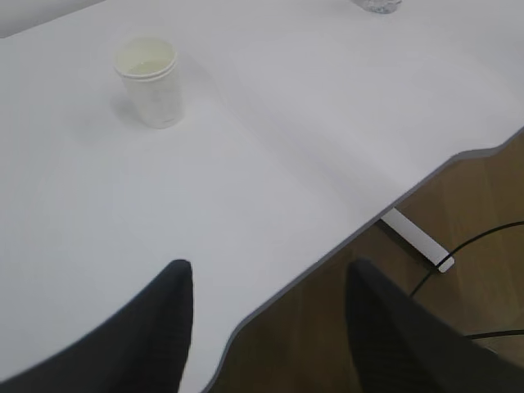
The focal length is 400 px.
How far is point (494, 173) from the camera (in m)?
1.280
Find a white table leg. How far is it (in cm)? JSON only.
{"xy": [415, 237], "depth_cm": 111.4}
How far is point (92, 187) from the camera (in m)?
0.442
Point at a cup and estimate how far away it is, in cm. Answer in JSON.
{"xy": [146, 65], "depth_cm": 47.0}
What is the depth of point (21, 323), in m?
0.354
